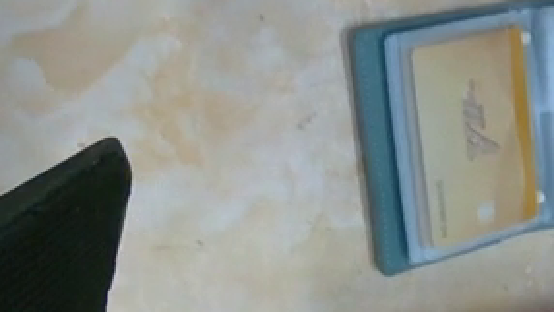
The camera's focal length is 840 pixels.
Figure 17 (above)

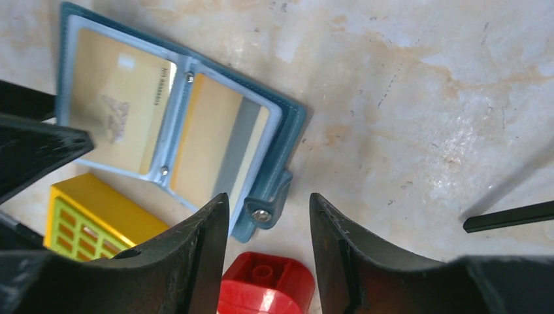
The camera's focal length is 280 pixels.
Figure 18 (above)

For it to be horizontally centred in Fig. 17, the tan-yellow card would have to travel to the left.
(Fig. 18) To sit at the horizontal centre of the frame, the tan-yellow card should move right.
